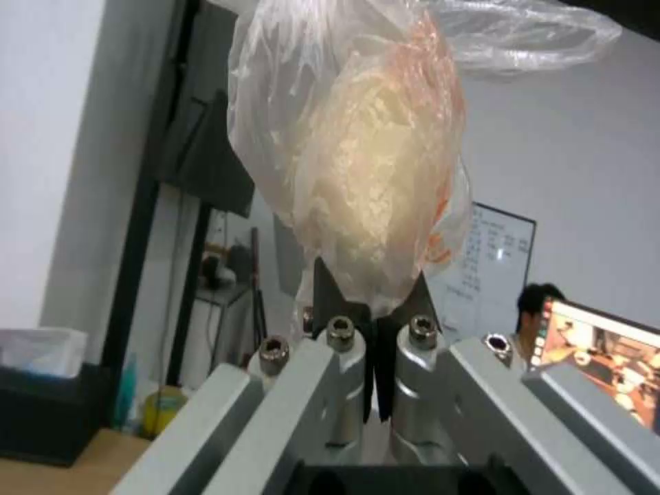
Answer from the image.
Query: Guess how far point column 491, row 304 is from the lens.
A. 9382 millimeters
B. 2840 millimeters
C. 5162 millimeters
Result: B. 2840 millimeters
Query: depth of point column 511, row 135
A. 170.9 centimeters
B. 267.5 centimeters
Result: B. 267.5 centimeters
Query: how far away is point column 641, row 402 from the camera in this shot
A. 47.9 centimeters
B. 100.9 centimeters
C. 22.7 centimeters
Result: B. 100.9 centimeters
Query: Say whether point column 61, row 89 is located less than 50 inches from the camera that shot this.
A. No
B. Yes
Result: B. Yes
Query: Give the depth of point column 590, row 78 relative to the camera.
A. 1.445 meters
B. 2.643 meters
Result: B. 2.643 meters
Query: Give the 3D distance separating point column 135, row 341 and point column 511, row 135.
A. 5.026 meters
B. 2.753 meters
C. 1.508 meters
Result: B. 2.753 meters
